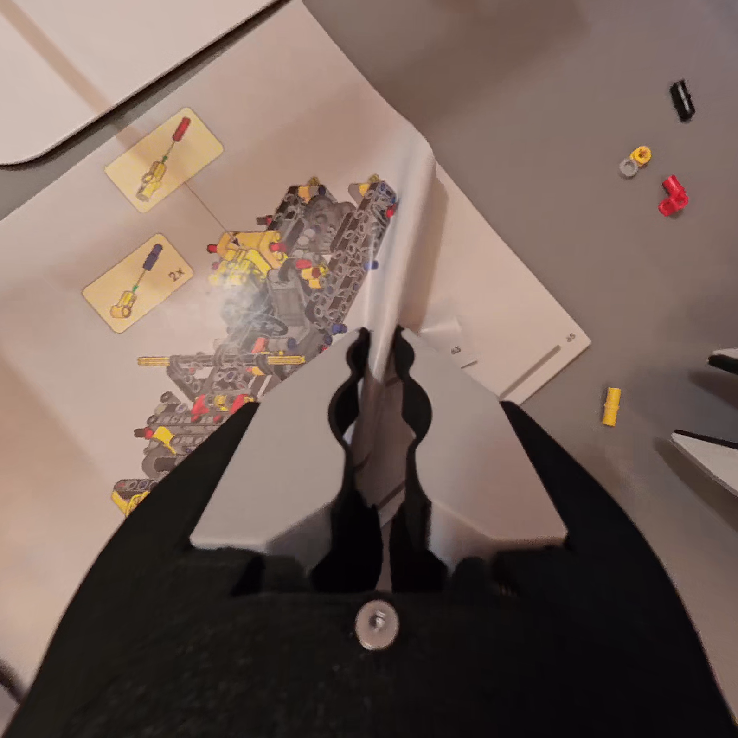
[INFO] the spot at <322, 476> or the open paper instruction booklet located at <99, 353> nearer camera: The spot at <322, 476>
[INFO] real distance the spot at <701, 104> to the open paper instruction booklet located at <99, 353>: 283 mm
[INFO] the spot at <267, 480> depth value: 75 mm
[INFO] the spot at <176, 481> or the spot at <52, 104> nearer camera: The spot at <176, 481>
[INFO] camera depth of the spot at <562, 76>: 162 mm
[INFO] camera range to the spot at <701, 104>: 162 mm
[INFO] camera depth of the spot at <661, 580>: 57 mm
